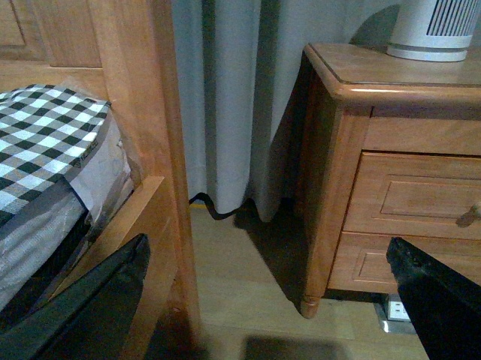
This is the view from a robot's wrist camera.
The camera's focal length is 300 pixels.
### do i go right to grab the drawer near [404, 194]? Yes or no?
Yes.

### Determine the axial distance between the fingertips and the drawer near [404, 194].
11.3 in.

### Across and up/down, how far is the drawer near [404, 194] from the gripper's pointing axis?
9.0 in right, 6.2 in down.

